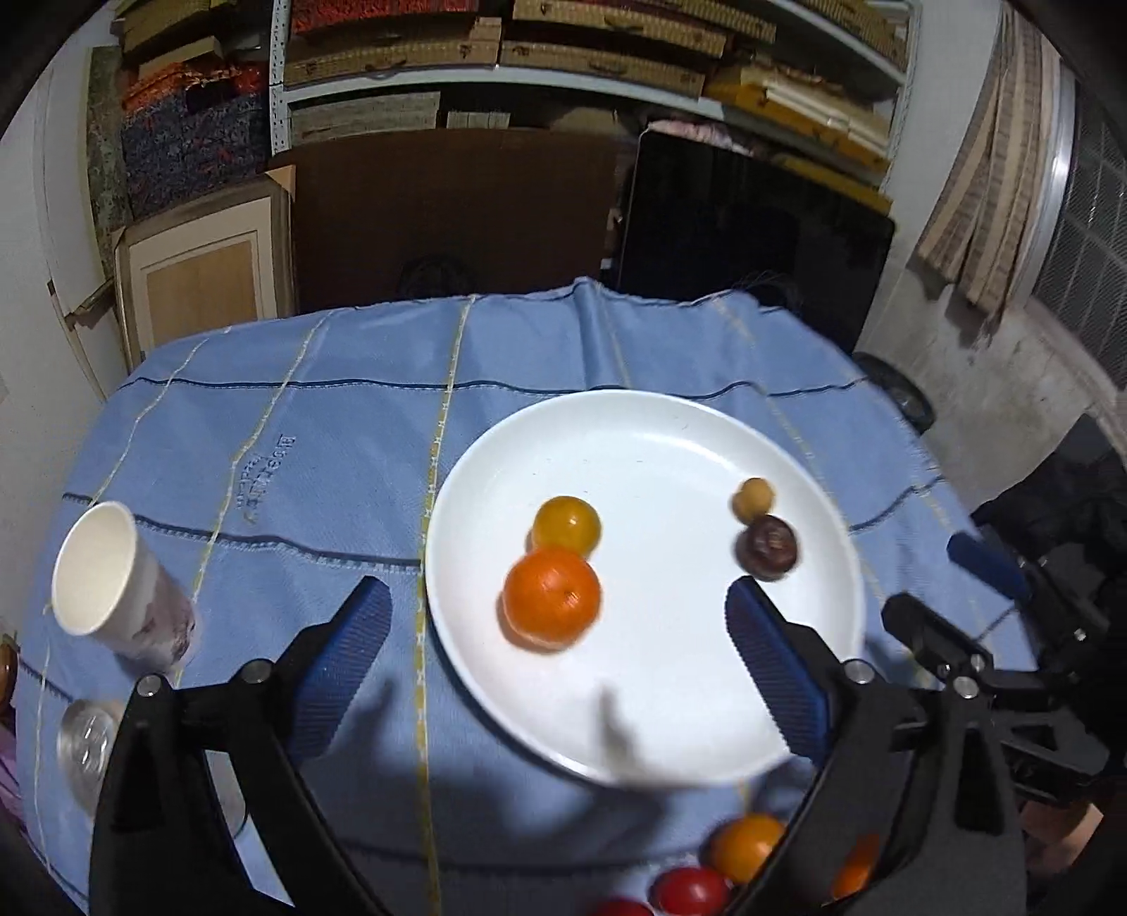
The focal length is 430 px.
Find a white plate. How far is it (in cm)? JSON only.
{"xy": [634, 705], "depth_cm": 18.9}
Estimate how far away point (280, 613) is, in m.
0.197
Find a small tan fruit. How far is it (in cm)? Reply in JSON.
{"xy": [752, 499], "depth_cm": 26.2}
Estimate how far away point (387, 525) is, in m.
0.250
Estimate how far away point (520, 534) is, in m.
0.246
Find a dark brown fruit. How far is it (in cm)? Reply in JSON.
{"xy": [766, 547], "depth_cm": 23.7}
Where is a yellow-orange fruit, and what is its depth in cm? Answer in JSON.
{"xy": [565, 525], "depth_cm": 21.8}
